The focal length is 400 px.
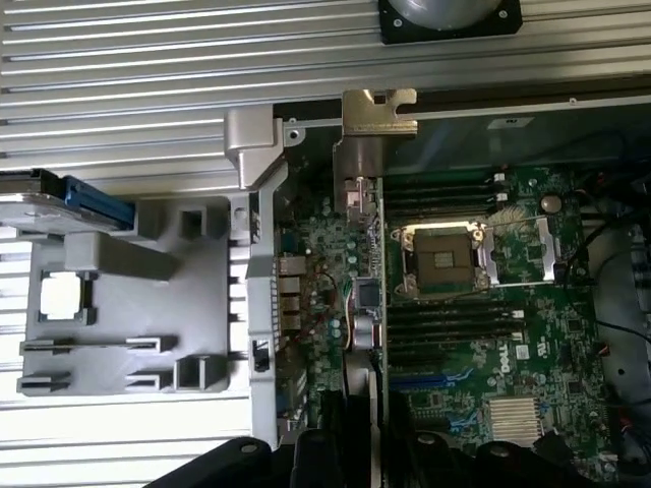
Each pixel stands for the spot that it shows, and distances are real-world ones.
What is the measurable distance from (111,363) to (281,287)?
0.203 m

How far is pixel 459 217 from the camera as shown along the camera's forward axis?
1.334 ft

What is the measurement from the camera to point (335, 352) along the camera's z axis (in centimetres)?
39.6

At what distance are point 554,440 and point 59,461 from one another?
0.480m

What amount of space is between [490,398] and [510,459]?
325 mm

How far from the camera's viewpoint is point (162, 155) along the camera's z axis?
45.4cm

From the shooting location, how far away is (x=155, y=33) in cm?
48.1

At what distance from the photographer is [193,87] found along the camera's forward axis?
46.4 cm

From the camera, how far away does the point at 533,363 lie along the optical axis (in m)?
0.384

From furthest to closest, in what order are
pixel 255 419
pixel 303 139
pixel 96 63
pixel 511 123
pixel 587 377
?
pixel 96 63 > pixel 587 377 > pixel 511 123 > pixel 303 139 > pixel 255 419

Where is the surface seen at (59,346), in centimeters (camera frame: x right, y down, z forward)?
(-26.2, 9.7, 39.2)

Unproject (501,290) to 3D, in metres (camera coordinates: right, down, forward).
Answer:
(0.176, 0.041, 0.395)

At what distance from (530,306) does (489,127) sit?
186 mm

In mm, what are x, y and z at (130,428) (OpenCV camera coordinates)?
(-201, 187, 412)

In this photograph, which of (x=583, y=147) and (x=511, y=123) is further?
(x=583, y=147)

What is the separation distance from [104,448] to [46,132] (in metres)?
0.363

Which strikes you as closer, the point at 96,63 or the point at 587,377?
the point at 587,377

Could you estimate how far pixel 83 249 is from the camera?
29.0 centimetres

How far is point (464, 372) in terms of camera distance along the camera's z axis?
38.6cm

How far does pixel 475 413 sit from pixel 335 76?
0.386 meters

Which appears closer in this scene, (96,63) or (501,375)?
(501,375)

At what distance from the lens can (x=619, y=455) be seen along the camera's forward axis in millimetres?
374

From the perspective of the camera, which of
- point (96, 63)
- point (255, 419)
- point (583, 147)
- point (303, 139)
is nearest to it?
point (255, 419)
